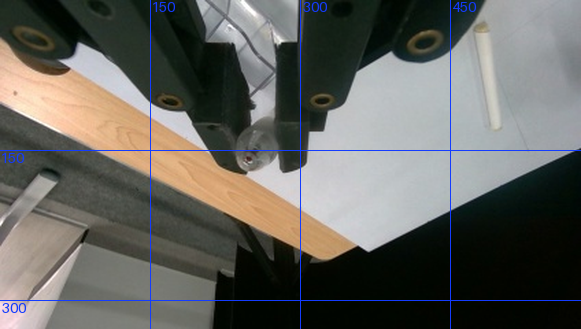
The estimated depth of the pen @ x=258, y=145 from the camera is 9 cm.
